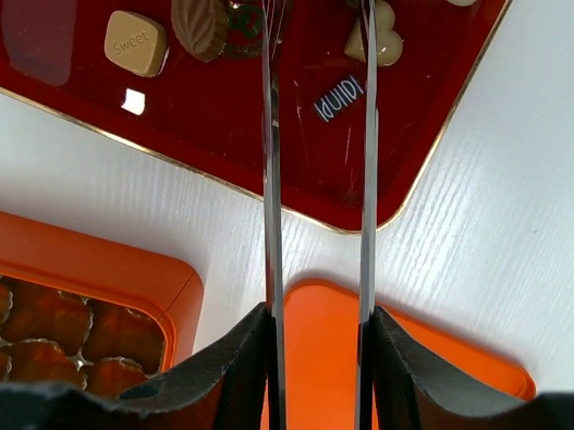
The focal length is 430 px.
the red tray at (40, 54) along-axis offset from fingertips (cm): 14
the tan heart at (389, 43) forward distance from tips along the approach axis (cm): 13
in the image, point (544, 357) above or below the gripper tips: below
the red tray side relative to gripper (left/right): left
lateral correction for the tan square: left
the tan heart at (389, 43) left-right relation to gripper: right
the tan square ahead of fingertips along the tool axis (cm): 13
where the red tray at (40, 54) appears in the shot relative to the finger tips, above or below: above
